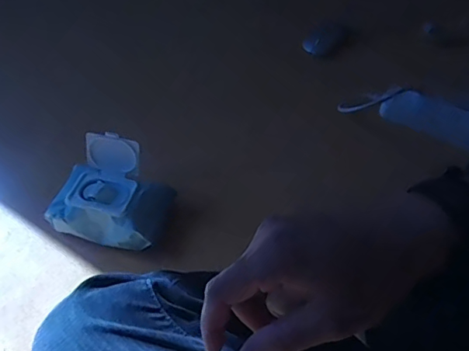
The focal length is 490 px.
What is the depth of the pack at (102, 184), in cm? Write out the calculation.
Opposite edges: (137, 142), (87, 240)
Physical size ≈ 16.3 cm
Size in pixels = sqrt((137 - 87)^2 + (240 - 142)^2) = 110 px
Distance = focal length * physical size / size in pixels = 490 * 16.3 / 110 = 72.6 cm
